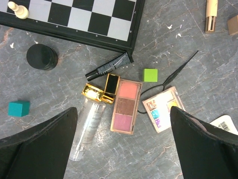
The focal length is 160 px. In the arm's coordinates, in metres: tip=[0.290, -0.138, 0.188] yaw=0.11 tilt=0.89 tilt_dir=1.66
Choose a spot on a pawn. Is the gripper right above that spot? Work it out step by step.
Pawn: at (17, 9)
Spot straight below the gripper: (121, 100)
Gap right in the image ≈ -0.167 m
Gap up in the image ≈ 0.151 m
Image right, in the arm's axes = (cos(yaw), sin(yaw)) = (cos(0.11), sin(0.11)) = (0.994, 0.110)
Image up, in the arm's axes = (-sin(yaw), cos(yaw)) = (-0.110, 0.994)
Move = gap right · image right + gap up · image up = -0.167 · (0.994, 0.110) + 0.151 · (-0.110, 0.994) = (-0.183, 0.132) m
Target = tip + move = (0.290, -0.138) + (-0.183, 0.132) = (0.107, -0.006) m
Length of the move = √((-0.183)² + 0.132²) = 0.226 m
Lined up (within 0.02 m)? 0.226 ≥ 0.02, so no
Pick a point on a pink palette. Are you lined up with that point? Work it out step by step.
Pink palette: at (125, 106)
Spot straight below the gripper: (121, 100)
Gap right in the image ≈ 0.008 m
Gap up in the image ≈ -0.012 m
Image right, in the arm's axes = (cos(yaw), sin(yaw)) = (cos(0.11), sin(0.11)) = (0.994, 0.110)
Image up, in the arm's axes = (-sin(yaw), cos(yaw)) = (-0.110, 0.994)
Move = gap right · image right + gap up · image up = 0.008 · (0.994, 0.110) + (-0.012) · (-0.110, 0.994) = (0.009, -0.011) m
Target = tip + move = (0.290, -0.138) + (0.009, -0.011) = (0.299, -0.149) m
Length of the move = √(0.009² + (-0.011)²) = 0.014 m
Lined up (within 0.02 m)? 0.014 < 0.02, so yes
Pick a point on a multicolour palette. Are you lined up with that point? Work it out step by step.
Multicolour palette: at (161, 110)
Spot straight below the gripper: (121, 100)
Gap right in the image ≈ 0.079 m
Gap up in the image ≈ -0.021 m
Image right, in the arm's axes = (cos(yaw), sin(yaw)) = (cos(0.11), sin(0.11)) = (0.994, 0.110)
Image up, in the arm's axes = (-sin(yaw), cos(yaw)) = (-0.110, 0.994)
Move = gap right · image right + gap up · image up = 0.079 · (0.994, 0.110) + (-0.021) · (-0.110, 0.994) = (0.081, -0.012) m
Target = tip + move = (0.290, -0.138) + (0.081, -0.012) = (0.371, -0.150) m
Length of the move = √(0.081² + (-0.012)²) = 0.082 m
Lined up (within 0.02 m)? 0.082 ≥ 0.02, so no
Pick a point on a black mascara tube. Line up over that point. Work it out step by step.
Black mascara tube: at (108, 67)
Spot straight below the gripper: (121, 100)
Gap right in the image ≈ -0.024 m
Gap up in the image ≈ 0.063 m
Image right, in the arm's axes = (cos(yaw), sin(yaw)) = (cos(0.11), sin(0.11)) = (0.994, 0.110)
Image up, in the arm's axes = (-sin(yaw), cos(yaw)) = (-0.110, 0.994)
Move = gap right · image right + gap up · image up = -0.024 · (0.994, 0.110) + 0.063 · (-0.110, 0.994) = (-0.031, 0.060) m
Target = tip + move = (0.290, -0.138) + (-0.031, 0.060) = (0.259, -0.078) m
Length of the move = √((-0.031)² + 0.060²) = 0.068 m
Lined up before moving (within 0.02 m)? 0.068 ≥ 0.02, so no
